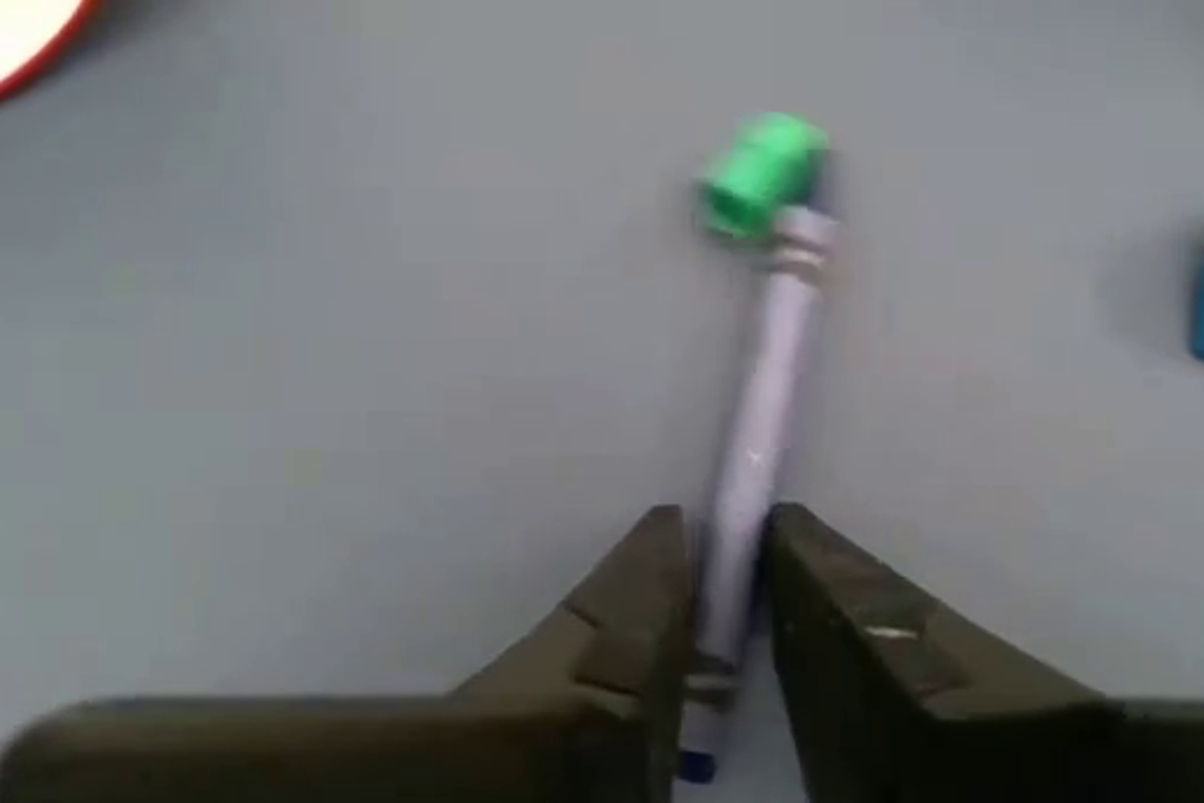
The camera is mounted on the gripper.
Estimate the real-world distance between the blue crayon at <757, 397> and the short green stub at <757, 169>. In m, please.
0.03 metres
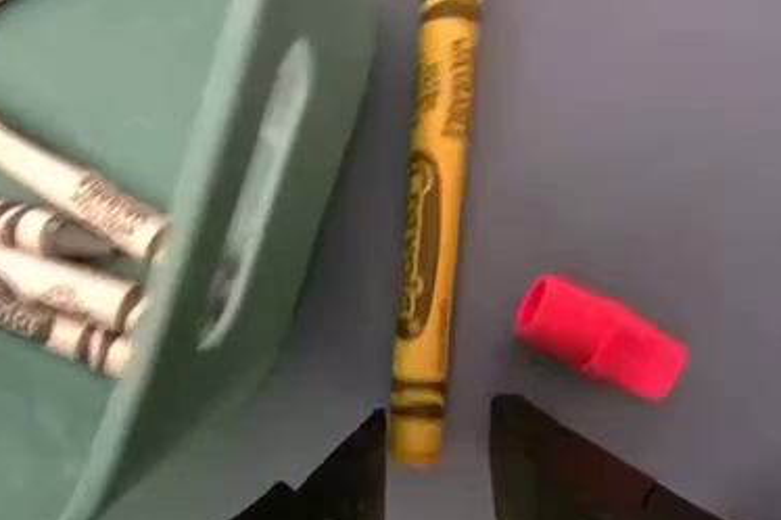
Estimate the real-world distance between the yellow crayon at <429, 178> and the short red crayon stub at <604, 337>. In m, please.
0.03 metres
